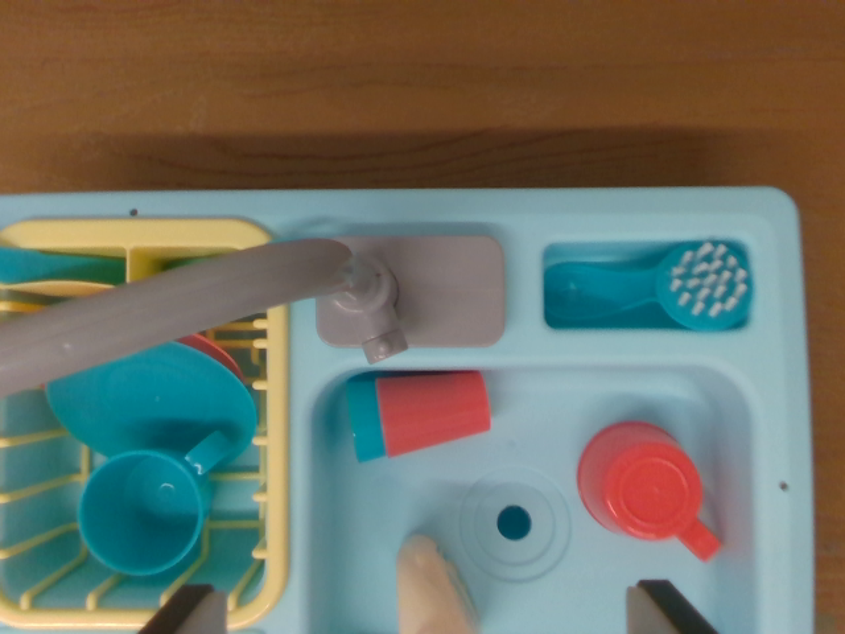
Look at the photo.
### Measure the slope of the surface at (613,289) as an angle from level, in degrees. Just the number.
43

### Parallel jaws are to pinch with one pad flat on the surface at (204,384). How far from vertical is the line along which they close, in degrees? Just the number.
48

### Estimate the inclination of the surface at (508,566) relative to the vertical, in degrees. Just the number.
89

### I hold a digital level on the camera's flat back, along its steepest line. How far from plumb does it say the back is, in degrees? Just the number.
86

